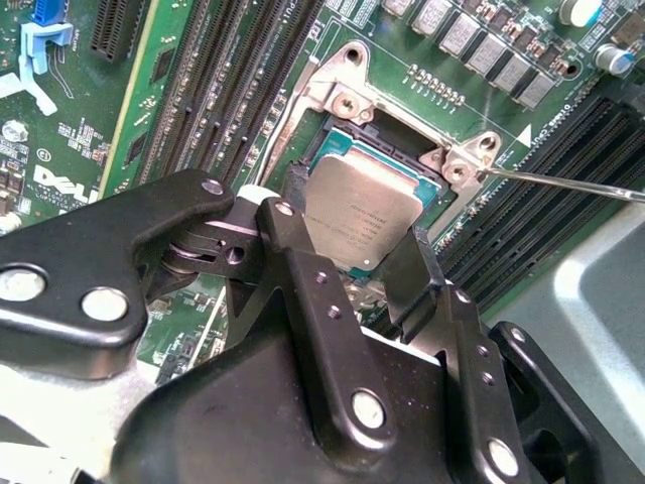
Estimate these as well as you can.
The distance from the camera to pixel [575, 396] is 0.101 meters.
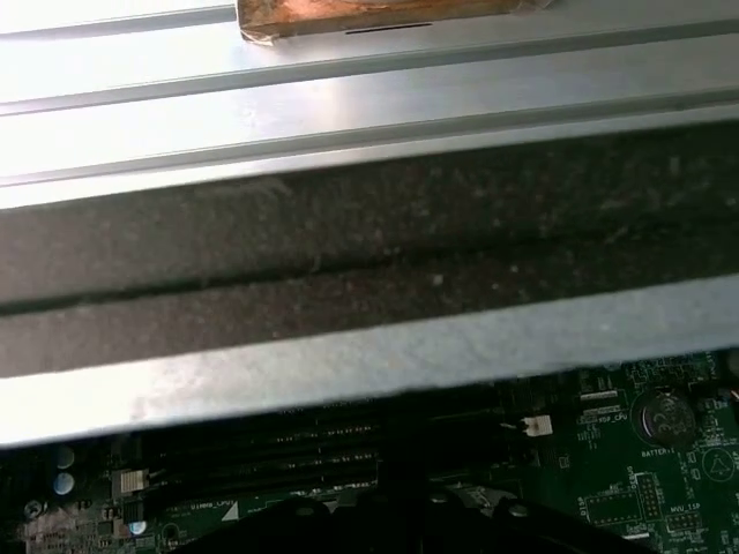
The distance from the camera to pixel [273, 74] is 0.229 meters.
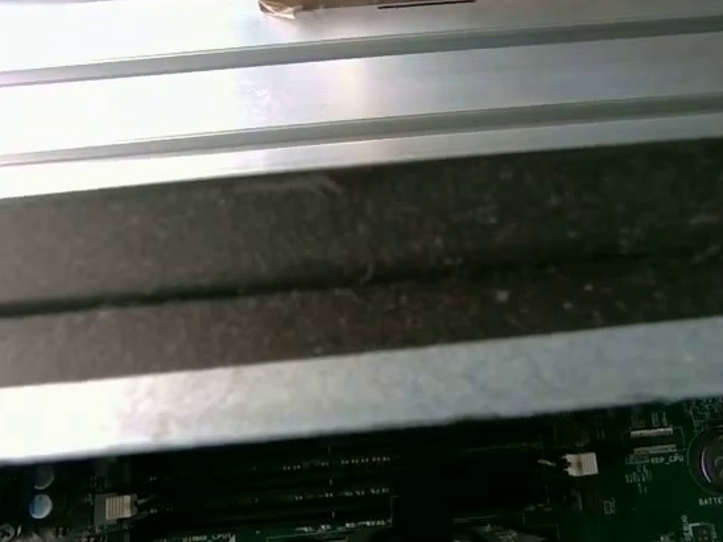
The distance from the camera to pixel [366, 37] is 0.236 meters.
